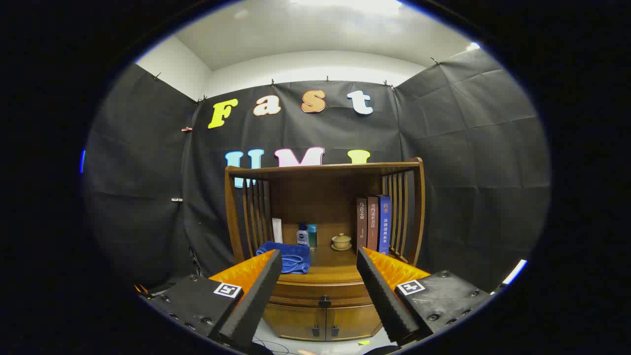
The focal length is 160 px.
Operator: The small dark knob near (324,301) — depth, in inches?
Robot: approx. 14.3 inches
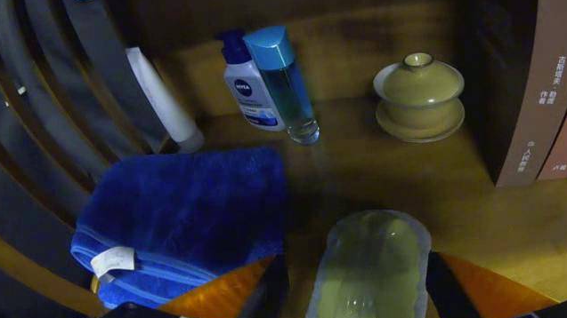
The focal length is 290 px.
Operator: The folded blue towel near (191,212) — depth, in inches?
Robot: approx. 8.1 inches
